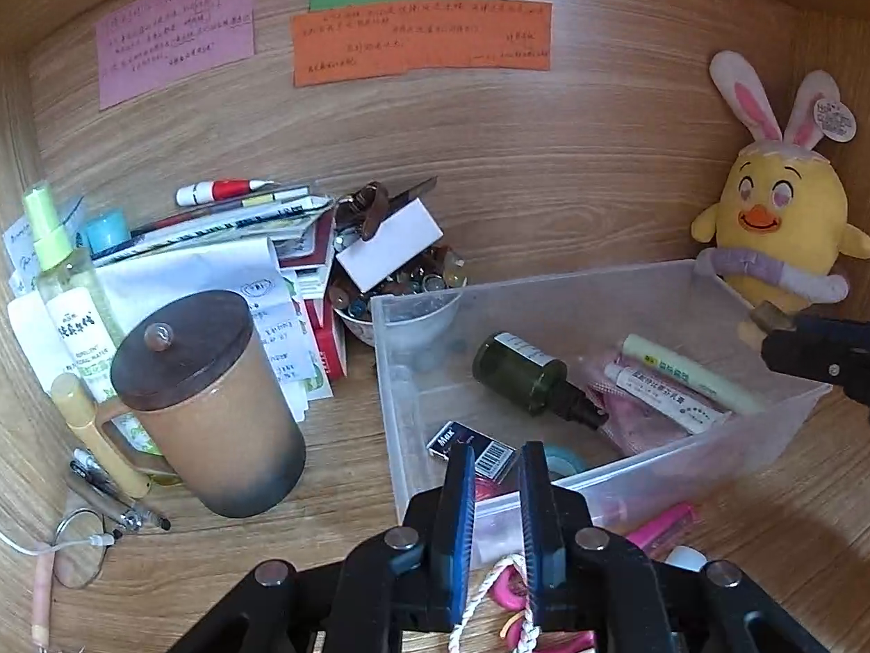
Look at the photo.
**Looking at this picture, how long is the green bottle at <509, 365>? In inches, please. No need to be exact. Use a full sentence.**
At its longest, the green bottle at <509, 365> measures roughly 4in.

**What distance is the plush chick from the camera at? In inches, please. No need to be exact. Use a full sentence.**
From where the picture was taken, the plush chick is about 13in away.

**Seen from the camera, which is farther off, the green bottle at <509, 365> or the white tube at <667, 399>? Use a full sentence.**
Of the green bottle at <509, 365> and the white tube at <667, 399>, the one farther from the camera is the green bottle.

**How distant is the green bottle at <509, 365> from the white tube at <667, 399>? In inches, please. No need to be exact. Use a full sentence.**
The real-world distance between the white tube at <667, 399> and the green bottle at <509, 365> is approximately 4in.

